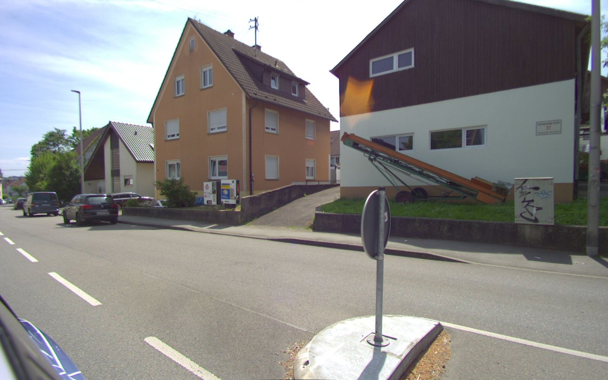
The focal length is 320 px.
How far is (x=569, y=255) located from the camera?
20.8 ft

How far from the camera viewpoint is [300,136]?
22.1 metres

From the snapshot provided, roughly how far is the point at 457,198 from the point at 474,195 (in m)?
0.50

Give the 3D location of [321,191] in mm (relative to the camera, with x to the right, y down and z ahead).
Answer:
(1322, 130, 18774)

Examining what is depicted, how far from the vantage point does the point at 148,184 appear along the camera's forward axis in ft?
97.3

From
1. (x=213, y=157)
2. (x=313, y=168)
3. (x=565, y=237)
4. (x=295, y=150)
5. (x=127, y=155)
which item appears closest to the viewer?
(x=565, y=237)

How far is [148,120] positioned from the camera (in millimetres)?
23842

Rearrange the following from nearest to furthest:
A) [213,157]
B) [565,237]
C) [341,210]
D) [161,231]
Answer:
[565,237]
[341,210]
[161,231]
[213,157]

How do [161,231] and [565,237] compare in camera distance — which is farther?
[161,231]

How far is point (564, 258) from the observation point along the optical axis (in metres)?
6.24

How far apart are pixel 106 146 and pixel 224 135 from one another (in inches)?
818

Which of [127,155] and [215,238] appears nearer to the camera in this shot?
[215,238]

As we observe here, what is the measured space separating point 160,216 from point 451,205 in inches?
580

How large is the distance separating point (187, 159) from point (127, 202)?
8865mm

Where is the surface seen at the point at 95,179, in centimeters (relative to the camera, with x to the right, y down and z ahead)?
(-2393, -113, 3701)

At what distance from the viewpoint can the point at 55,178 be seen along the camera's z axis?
39.1 meters

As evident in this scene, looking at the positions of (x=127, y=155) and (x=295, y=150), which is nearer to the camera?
(x=295, y=150)

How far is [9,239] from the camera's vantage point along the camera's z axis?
11629mm

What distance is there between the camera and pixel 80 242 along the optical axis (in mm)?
10403

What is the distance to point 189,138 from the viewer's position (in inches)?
828

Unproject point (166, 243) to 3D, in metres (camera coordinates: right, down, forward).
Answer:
(-4.16, 1.66, 9.91)

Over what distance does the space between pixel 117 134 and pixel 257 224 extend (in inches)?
950

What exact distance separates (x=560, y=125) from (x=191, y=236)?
1236 centimetres
